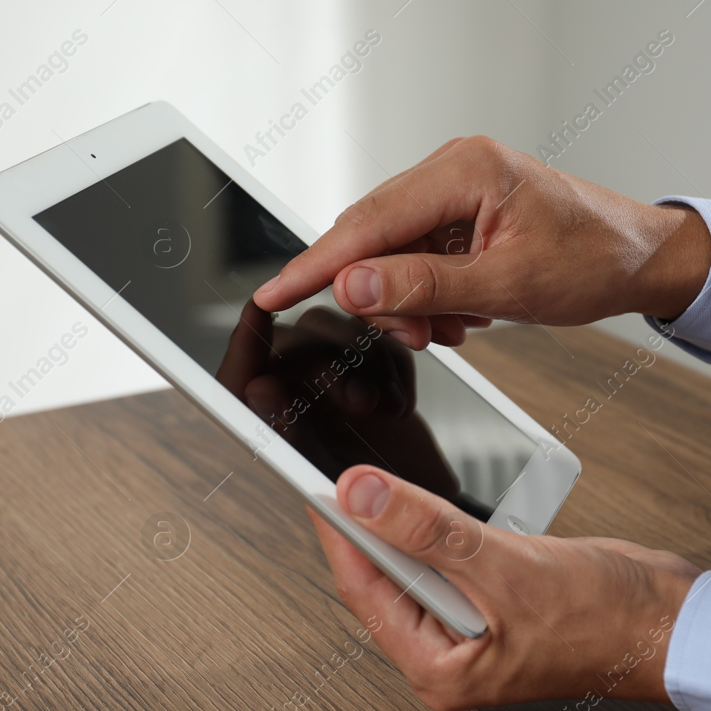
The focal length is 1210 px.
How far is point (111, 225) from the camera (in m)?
0.418
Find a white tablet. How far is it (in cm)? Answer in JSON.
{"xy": [261, 365], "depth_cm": 41.1}
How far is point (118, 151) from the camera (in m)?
0.446
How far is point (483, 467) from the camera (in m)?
0.437
